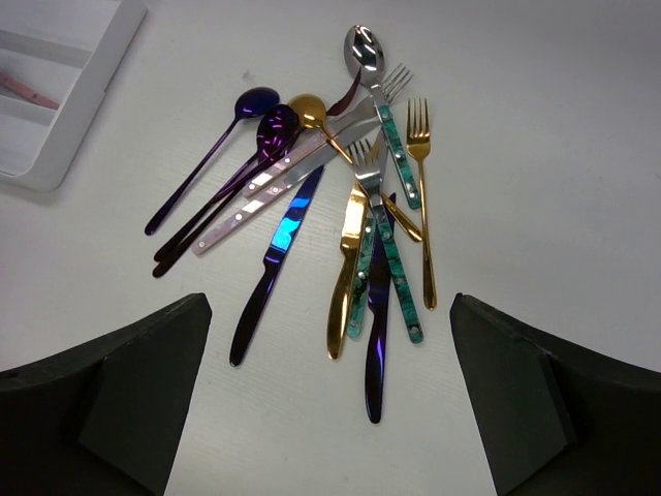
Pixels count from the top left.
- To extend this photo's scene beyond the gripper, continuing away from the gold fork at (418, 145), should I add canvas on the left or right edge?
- Left
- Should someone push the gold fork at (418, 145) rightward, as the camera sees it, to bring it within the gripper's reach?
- No
